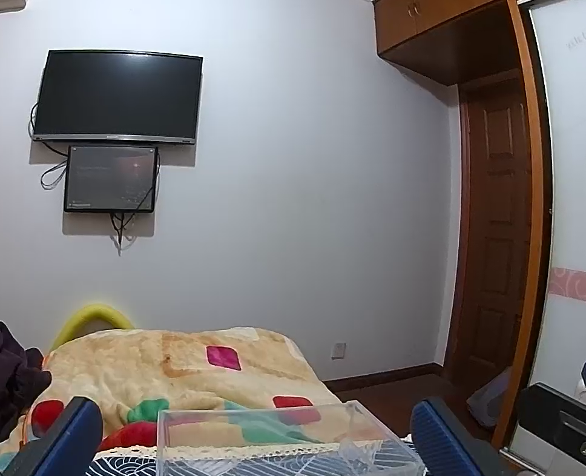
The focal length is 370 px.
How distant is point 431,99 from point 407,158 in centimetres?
53.9

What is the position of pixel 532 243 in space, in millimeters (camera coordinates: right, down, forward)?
(909, -16, 1205)

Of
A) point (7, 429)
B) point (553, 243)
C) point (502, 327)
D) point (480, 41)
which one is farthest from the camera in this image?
point (502, 327)

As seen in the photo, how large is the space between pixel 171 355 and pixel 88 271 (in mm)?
859

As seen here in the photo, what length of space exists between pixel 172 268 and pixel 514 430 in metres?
1.66

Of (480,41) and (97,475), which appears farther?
(480,41)

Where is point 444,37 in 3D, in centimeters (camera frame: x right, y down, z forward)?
(84.0, -112.8, 172.1)

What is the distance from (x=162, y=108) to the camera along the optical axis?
1502 mm

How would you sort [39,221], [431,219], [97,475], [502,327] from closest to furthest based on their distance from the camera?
[97,475] → [39,221] → [502,327] → [431,219]

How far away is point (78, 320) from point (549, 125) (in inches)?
83.39

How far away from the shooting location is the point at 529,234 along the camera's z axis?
1.80m

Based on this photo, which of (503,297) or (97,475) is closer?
(97,475)

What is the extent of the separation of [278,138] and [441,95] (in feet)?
4.43

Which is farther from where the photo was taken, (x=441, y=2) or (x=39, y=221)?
(x=441, y=2)

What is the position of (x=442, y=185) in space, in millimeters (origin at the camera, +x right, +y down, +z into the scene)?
(1008, -375, 2361)

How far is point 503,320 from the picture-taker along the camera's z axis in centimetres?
191.7

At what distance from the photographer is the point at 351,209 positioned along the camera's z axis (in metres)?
2.02

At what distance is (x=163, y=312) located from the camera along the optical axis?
159.4 centimetres

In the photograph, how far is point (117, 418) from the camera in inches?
24.08

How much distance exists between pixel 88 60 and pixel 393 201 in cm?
178.4

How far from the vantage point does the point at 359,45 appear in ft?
6.72

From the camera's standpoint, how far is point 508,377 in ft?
5.15

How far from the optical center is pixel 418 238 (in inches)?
89.16
